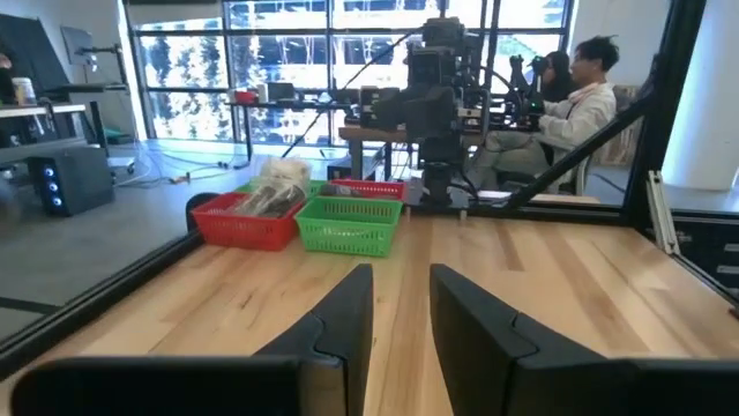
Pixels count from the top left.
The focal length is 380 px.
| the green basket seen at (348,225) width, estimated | 14.2cm |
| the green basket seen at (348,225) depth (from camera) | 53.9cm |
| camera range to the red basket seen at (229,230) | 57.0cm |
